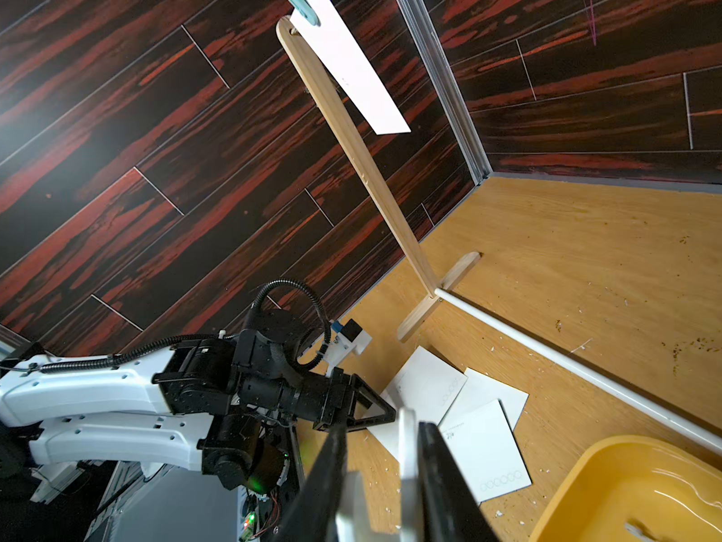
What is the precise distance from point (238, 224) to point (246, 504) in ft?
1.643

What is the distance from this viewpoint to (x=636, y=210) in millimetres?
457

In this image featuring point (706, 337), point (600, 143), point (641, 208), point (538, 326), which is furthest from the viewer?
point (600, 143)

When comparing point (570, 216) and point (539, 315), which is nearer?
point (539, 315)

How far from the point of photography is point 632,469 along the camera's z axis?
249 millimetres

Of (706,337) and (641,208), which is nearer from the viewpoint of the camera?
(706,337)

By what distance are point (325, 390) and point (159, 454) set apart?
0.740ft

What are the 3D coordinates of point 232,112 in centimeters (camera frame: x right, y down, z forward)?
(-26.2, -30.3, 63.3)

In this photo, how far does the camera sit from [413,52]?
0.719 meters

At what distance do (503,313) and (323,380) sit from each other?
0.975 feet

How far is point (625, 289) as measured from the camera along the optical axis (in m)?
0.385

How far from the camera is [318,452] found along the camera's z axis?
0.268 ft

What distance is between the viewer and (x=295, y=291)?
798mm

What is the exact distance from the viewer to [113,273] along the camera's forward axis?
25.54 inches

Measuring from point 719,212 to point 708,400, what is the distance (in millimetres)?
262

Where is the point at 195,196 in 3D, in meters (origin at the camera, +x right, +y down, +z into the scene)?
(-0.347, -0.146, 0.656)

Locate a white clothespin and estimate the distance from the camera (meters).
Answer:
(406, 441), 0.086 meters

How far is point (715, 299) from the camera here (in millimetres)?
318
